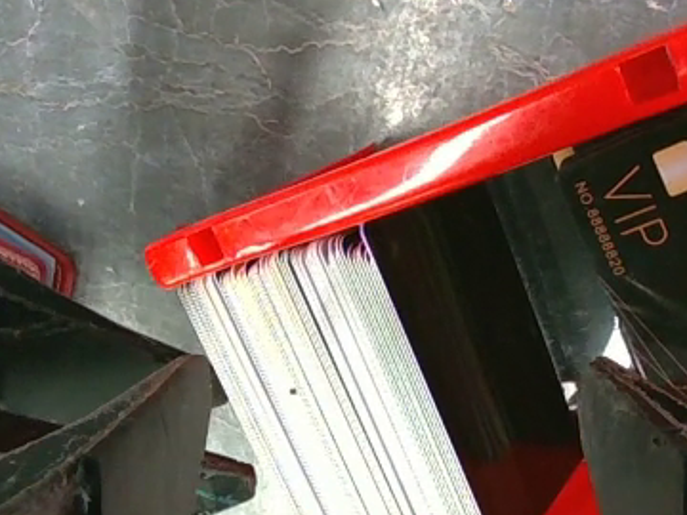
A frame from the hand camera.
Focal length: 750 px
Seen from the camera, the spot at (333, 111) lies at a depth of 21.8 centimetres.
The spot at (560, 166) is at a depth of 17.7 centimetres.
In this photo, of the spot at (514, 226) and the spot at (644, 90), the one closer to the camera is the spot at (644, 90).
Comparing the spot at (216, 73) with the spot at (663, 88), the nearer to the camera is the spot at (663, 88).
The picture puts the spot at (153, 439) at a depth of 11.8 centimetres.
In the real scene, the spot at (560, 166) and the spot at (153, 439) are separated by 11.2 centimetres, point to point.
